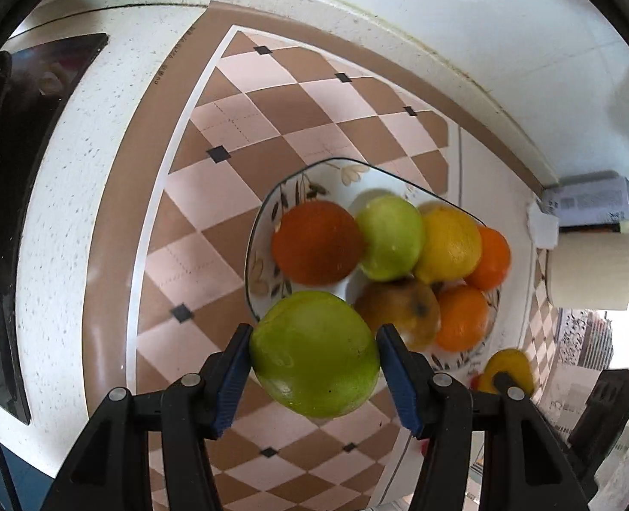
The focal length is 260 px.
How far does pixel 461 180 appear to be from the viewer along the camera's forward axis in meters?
0.266

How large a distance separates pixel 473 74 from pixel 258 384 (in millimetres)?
400

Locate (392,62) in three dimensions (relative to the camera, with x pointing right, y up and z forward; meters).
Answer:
(0.090, 0.222, 0.233)

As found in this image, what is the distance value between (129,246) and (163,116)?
0.103m

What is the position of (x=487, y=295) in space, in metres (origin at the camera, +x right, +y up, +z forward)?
(0.197, -0.045, 0.251)

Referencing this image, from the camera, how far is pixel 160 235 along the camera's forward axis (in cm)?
16.2

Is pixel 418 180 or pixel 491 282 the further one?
pixel 418 180

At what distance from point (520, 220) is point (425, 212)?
253 millimetres

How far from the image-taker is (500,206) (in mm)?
297

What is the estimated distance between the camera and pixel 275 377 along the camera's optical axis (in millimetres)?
89

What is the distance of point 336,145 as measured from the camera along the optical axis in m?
0.210

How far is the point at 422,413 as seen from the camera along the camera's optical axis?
0.063 meters

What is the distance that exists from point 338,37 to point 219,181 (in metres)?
0.208

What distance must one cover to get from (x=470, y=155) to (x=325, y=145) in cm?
20.5

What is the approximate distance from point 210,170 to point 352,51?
0.201 meters

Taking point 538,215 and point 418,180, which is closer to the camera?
point 418,180

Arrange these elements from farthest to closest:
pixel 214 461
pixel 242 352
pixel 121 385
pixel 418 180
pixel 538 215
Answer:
1. pixel 538 215
2. pixel 418 180
3. pixel 214 461
4. pixel 121 385
5. pixel 242 352

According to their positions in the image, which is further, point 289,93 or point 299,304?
point 289,93

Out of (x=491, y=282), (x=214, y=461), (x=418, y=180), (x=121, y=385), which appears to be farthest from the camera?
(x=418, y=180)

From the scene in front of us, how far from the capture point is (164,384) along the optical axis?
158mm

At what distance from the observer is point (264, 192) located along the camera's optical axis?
18.9 centimetres

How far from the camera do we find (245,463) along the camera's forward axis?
0.575 feet

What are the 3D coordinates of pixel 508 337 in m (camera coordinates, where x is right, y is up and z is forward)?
(0.296, -0.123, 0.307)
